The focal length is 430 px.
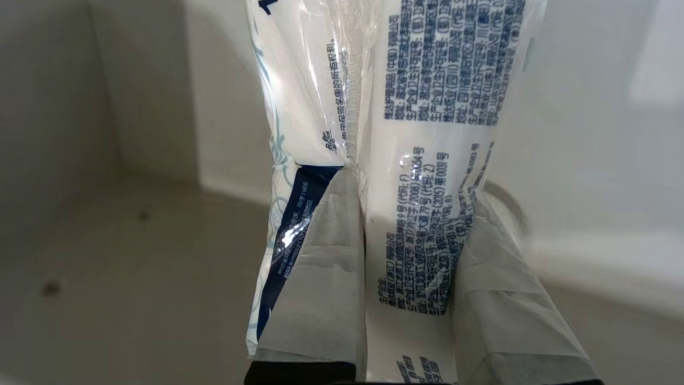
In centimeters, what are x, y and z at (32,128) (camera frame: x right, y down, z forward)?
(-17.6, -3.7, 25.2)

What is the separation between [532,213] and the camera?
0.253 m

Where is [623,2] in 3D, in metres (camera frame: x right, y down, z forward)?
(0.130, -0.087, 0.191)

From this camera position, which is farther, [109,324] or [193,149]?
[193,149]

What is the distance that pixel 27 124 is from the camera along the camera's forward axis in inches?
9.81

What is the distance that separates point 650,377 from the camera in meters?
0.194

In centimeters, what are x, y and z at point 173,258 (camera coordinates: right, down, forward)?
(-9.2, 3.6, 23.9)

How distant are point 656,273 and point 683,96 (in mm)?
108

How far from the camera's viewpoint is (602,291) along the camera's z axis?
0.249 meters

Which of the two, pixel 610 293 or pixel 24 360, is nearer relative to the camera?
pixel 24 360

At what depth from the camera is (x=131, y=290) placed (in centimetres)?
21.5

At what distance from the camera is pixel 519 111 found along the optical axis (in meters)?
0.227

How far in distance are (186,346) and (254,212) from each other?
110 mm

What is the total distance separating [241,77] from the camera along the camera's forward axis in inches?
10.74

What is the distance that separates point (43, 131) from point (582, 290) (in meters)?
0.335

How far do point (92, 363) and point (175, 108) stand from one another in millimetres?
176

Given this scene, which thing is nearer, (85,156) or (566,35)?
(566,35)

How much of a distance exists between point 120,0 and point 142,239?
152mm

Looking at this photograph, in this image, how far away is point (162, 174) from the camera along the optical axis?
312 millimetres

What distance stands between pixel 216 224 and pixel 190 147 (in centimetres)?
7.0

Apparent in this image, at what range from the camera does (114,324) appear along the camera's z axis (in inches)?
7.75
